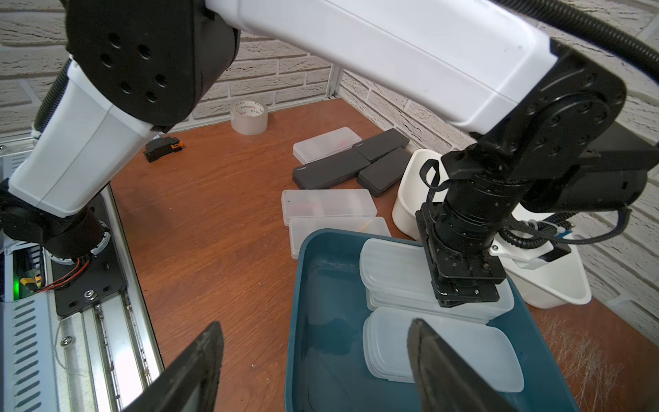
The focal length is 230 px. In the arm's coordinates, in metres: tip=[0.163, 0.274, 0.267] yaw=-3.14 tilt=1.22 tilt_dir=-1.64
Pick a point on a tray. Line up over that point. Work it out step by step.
Tray: pixel (330, 382)
Spot straight below the gripper: (275, 398)
Error right in the picture ≈ 0.068 m
Error up in the picture ≈ 0.017 m
Picture right, in the arm's axes = (cos(yaw), sin(yaw)) = (cos(-3.14), sin(-3.14)) = (-1.000, -0.002)
Picture up, in the arm's axes = (-sin(yaw), cos(yaw)) = (0.002, -1.000)
Move = error right × picture right + error up × picture up = 0.068 × (-1.000, -0.002) + 0.017 × (0.002, -1.000) = (-0.068, -0.017) m
Target = tip + move = (0.163, 0.274) + (-0.068, -0.017) = (0.095, 0.257) m
Length of the move = √((-0.068)² + (-0.017)²) = 0.070 m
Lined up to begin with (within 0.02 m)? 0.070 ≥ 0.02, so no
